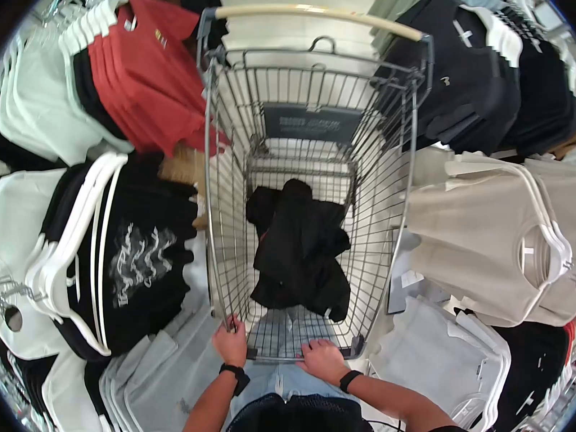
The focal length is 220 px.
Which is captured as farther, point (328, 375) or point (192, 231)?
point (192, 231)

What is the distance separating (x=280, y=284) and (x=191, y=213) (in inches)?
20.34

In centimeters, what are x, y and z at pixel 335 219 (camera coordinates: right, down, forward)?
(16.6, 1.3, 75.8)

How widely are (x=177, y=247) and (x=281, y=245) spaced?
450 millimetres

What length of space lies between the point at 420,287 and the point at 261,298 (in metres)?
1.219

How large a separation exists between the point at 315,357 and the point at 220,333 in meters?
0.251

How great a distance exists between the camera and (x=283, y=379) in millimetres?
465

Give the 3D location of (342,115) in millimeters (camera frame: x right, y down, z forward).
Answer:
(171, -320, 639)

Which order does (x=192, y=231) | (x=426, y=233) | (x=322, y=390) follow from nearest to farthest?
(x=322, y=390)
(x=426, y=233)
(x=192, y=231)

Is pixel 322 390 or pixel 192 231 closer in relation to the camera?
pixel 322 390

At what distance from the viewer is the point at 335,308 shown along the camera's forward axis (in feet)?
2.313

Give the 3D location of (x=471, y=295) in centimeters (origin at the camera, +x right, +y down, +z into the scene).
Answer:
(64.1, 27.2, 53.4)

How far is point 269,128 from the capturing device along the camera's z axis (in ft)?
1.987

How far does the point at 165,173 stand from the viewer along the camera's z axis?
0.732 meters

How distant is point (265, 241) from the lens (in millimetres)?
717

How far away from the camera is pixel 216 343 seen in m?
0.461

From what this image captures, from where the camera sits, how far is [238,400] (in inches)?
17.38

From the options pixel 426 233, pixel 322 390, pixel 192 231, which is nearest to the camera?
pixel 322 390

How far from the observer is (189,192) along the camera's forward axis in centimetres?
90.0

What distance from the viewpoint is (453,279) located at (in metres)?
0.627

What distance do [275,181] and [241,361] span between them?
0.610 metres

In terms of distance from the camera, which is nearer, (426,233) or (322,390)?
(322,390)

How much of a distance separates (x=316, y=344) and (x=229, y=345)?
0.229 m
